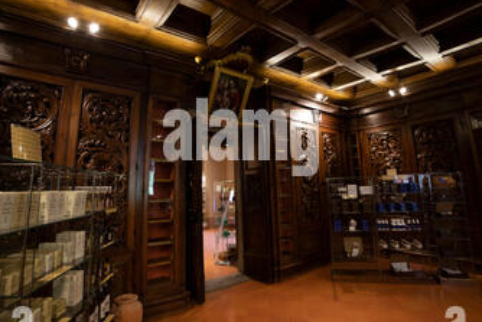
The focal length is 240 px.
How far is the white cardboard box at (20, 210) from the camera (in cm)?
114.7
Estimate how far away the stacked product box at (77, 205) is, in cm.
154.0
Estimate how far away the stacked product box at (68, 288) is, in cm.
149.2
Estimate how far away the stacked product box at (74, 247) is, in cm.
158.3
